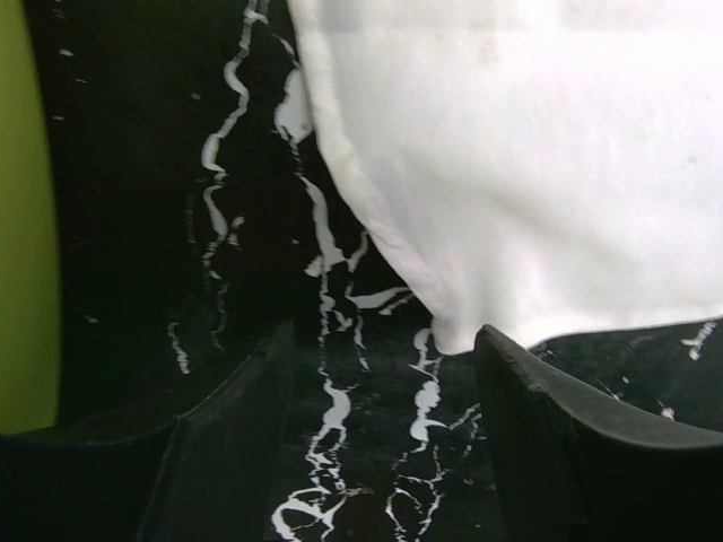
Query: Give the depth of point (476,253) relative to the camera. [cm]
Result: 15.4 cm
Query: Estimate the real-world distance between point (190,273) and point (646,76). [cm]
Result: 14.7 cm
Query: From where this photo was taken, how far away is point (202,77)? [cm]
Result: 13.3 cm
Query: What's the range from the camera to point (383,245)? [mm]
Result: 153 mm
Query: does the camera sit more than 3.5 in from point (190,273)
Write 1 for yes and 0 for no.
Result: 1
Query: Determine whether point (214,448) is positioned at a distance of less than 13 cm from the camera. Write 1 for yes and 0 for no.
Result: 1
